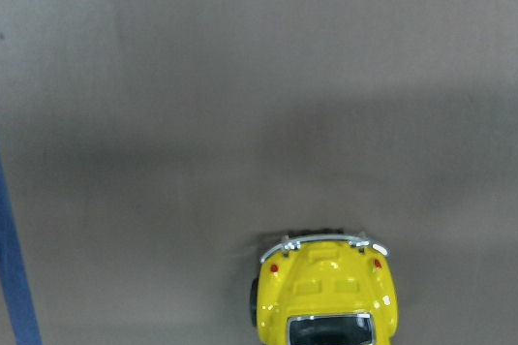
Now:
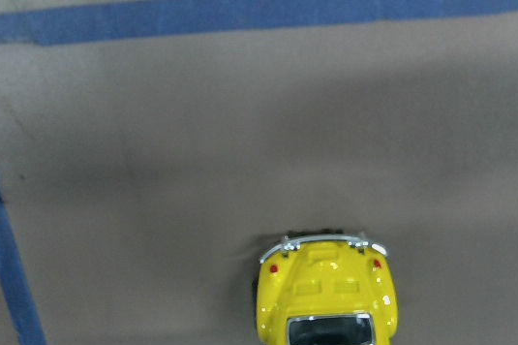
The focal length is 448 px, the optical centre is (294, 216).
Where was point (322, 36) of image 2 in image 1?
out of view
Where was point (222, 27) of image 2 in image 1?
out of view
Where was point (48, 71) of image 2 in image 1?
out of view
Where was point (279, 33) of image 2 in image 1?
out of view
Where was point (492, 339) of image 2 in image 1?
[489, 272]
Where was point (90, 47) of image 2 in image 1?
out of view
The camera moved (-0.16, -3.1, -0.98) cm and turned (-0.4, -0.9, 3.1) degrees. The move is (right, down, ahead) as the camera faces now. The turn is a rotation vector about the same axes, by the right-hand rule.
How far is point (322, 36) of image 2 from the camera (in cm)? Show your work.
Same point in image 1: out of view, so can't triangulate
Depth by eye ≈ 13.2 cm
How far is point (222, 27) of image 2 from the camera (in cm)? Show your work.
Same point in image 1: out of view, so can't triangulate
Depth by eye ≈ 13.1 cm
